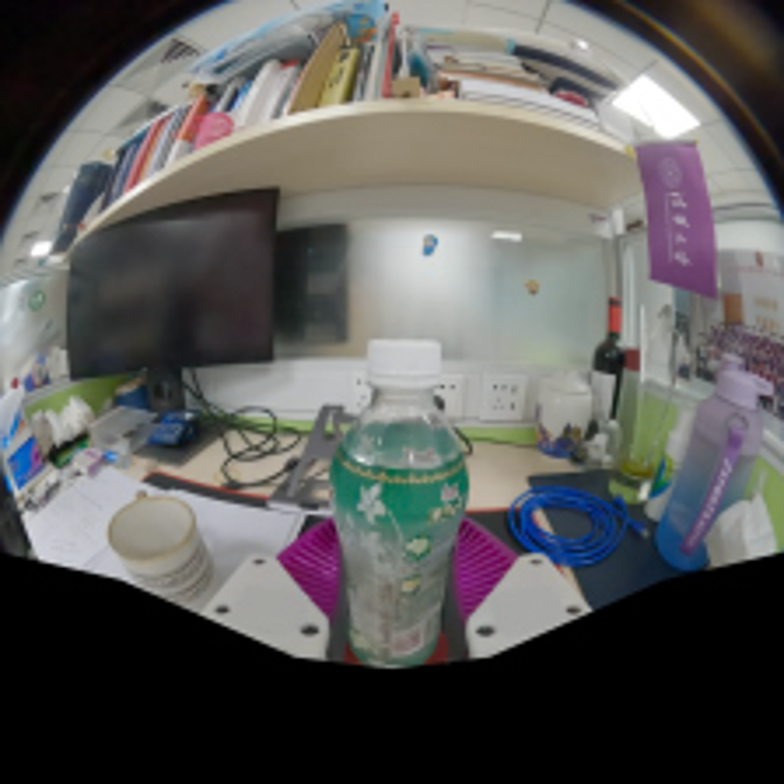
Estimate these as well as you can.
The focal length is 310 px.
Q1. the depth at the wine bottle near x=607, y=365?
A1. around 43 cm

